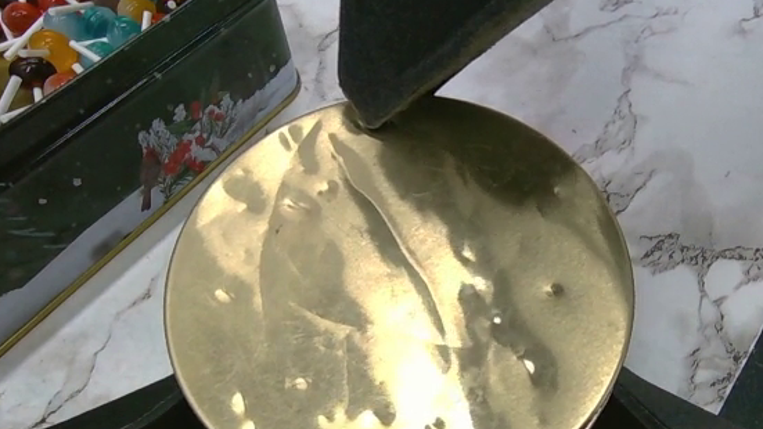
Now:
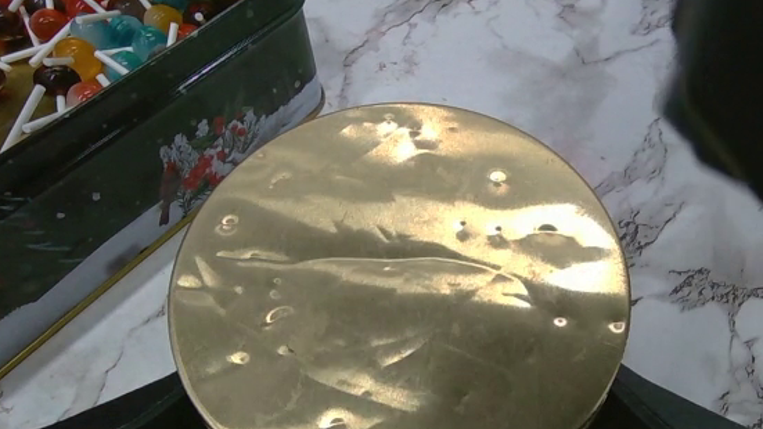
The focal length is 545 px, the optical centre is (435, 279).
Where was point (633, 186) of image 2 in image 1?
[604, 156]
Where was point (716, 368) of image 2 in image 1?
[687, 327]
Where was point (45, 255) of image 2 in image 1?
[29, 241]
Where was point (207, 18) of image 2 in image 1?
[178, 4]
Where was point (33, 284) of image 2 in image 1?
[19, 270]
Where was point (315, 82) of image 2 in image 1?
[290, 66]
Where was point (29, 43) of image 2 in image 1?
[3, 37]
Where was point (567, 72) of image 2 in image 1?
[538, 49]
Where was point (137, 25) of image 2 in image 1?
[111, 16]
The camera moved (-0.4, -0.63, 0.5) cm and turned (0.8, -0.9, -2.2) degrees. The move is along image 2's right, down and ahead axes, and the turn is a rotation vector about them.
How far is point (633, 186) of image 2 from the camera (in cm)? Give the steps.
Match in image 1: (604, 156)
Lens distortion: small
Without the rotation = (604, 156) rotated by (-0.8, 0.9, 2.2) degrees = (617, 170)
Shift in x = 617 − 633 = -16 px
Pixels from centre = 617 − 435 = 182 px
Depth = (focal length × move right − pixels from centre × move ahead) ÷ shift = (545 × (-0.4) − 182 × 0.5) ÷ (-16) = (-218 − 91) ÷ (-16) = -309 ÷ (-16) = 19.3 cm
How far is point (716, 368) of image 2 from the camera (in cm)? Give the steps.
Match in image 1: (687, 327)
Lens distortion: small
Without the rotation = (687, 327) rotated by (-0.8, 0.9, 2.2) degrees = (696, 345)
Shift in y = 345 − 368 = -23 px
Pixels from centre = 345 − 279 = 66 px
Depth = (focal length × move down − pixels from centre × move ahead) ÷ shift = (545 × (-0.63) − 66 × 0.5) ÷ (-23) = (-343.35 − 33) ÷ (-23) = -376.35 ÷ (-23) = 16.4 cm
